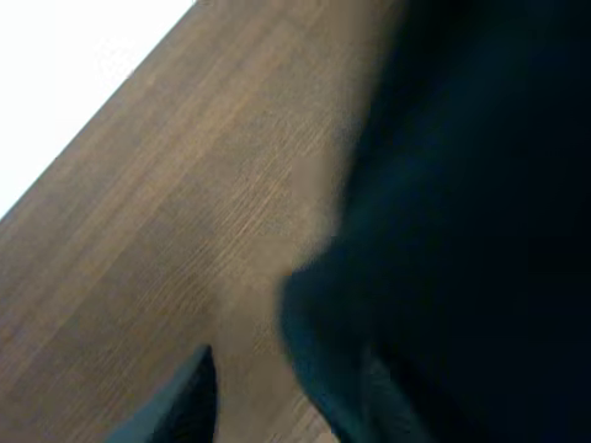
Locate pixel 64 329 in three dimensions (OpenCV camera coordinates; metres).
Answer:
(-0.239, 0.112, 0.409)

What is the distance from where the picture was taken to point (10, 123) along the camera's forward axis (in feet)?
1.303

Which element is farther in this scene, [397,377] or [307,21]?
[307,21]

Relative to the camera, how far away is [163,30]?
0.486m

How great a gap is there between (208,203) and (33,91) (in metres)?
0.207

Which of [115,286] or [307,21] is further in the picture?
[307,21]

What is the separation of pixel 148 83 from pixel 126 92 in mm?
29

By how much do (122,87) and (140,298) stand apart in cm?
25.5

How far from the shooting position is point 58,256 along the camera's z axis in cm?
43.1

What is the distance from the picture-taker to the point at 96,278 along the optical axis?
0.419 meters

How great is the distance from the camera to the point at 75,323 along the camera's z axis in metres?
0.409

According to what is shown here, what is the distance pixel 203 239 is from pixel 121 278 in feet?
0.315

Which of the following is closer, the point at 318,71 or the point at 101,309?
the point at 101,309

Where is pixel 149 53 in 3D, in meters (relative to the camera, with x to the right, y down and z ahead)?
(-0.179, -0.206, 0.487)

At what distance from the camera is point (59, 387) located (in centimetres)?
39.4

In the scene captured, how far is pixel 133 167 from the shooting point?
1.472 ft

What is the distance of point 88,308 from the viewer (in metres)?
0.412

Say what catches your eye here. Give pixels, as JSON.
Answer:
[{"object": "dark cloth", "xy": [514, 222]}]
